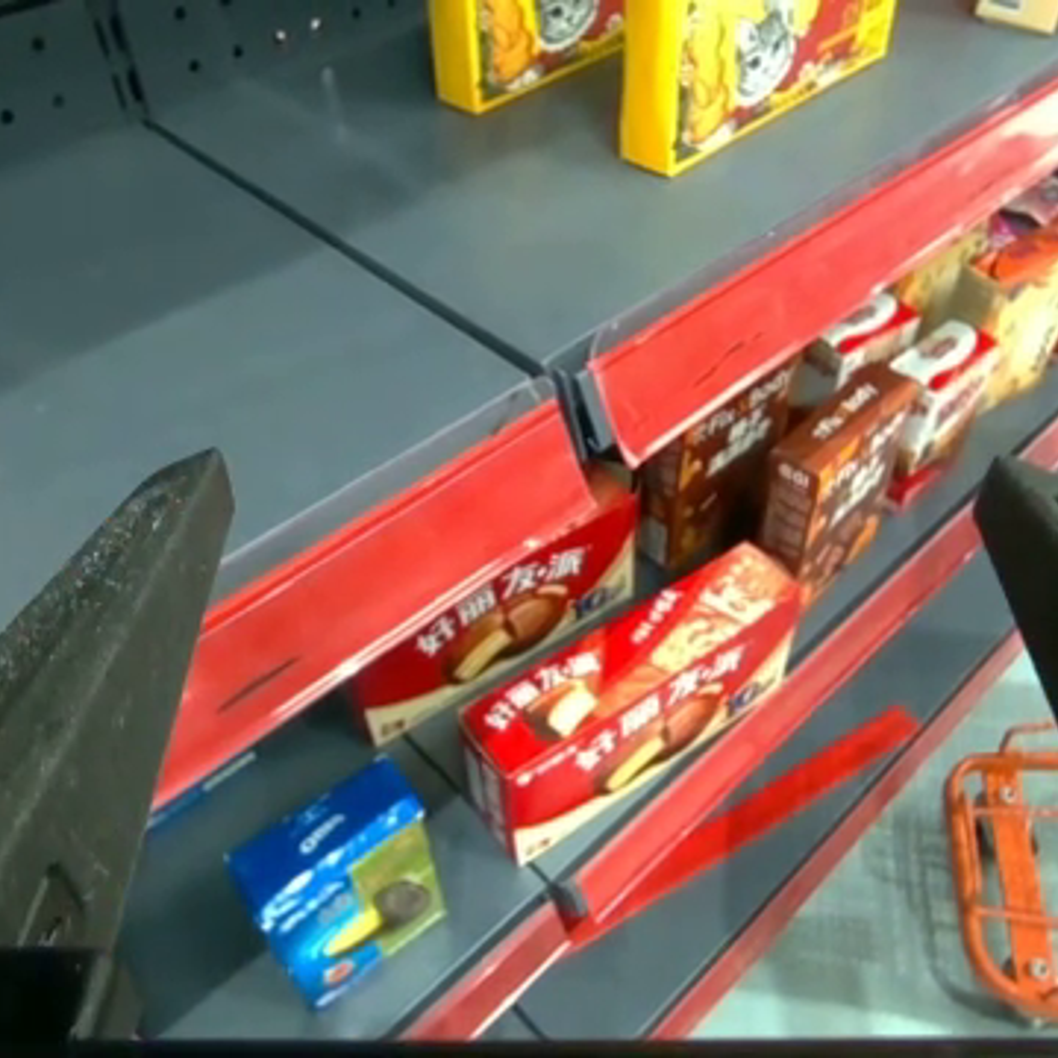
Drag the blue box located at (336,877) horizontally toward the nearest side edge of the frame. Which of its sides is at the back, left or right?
Right
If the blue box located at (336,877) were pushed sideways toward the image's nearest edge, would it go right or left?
Left
